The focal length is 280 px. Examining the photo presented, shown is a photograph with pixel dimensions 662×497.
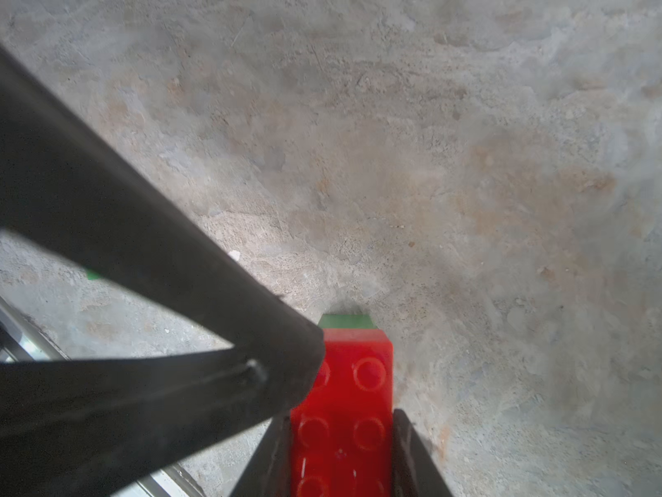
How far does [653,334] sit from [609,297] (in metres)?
0.035

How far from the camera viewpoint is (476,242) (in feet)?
0.587

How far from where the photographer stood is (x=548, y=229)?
0.578 feet

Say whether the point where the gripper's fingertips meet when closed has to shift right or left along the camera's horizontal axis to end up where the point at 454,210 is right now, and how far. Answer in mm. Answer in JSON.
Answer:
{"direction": "right", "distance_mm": 77}

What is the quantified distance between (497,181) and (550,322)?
92 millimetres

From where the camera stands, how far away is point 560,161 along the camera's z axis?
17.8 centimetres

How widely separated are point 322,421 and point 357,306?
10.7cm

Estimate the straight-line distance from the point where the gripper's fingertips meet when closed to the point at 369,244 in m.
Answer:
0.110

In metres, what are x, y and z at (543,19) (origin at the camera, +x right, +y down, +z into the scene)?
(0.137, -0.138, 0.182)

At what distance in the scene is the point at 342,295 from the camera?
0.183 m

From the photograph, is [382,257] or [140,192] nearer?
[140,192]

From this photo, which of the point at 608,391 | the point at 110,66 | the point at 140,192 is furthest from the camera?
the point at 110,66

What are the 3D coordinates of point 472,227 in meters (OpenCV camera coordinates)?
(0.092, -0.012, 0.180)

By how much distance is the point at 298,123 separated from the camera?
190 mm

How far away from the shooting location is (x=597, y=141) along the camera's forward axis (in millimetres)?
176

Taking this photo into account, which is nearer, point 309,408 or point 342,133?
point 309,408

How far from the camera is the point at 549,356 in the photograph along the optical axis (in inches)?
6.82

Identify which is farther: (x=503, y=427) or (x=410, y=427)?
(x=503, y=427)

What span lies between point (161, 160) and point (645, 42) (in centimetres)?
32.3

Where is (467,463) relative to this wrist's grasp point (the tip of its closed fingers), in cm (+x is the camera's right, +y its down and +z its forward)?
(8.6, 7.6, 8.1)

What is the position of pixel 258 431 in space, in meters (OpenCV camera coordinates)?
(-0.048, 0.115, 0.185)

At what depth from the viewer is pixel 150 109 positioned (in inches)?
7.79

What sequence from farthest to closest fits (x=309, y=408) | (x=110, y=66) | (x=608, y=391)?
(x=110, y=66)
(x=608, y=391)
(x=309, y=408)

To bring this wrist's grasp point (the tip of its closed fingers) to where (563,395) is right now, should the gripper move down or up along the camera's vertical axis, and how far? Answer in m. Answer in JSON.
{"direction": "down", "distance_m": 0.034}

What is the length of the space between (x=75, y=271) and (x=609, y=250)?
0.356 m

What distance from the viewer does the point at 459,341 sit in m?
0.177

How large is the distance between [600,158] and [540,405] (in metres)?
0.153
